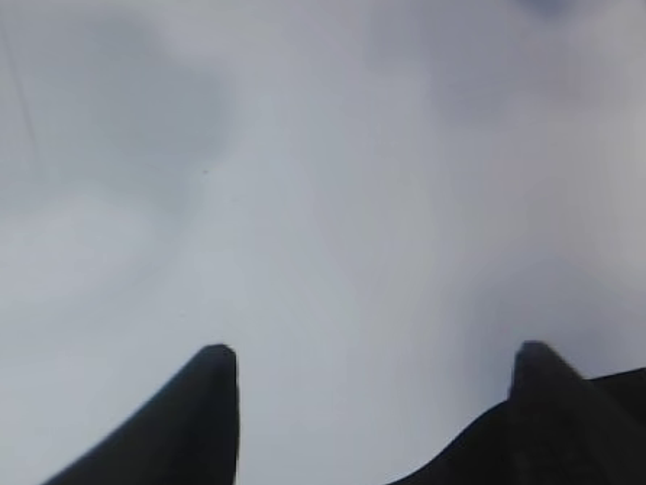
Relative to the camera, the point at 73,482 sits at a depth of 8 centimeters.
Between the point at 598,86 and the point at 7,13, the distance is 20 centimeters.
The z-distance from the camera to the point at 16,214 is 24 centimeters.
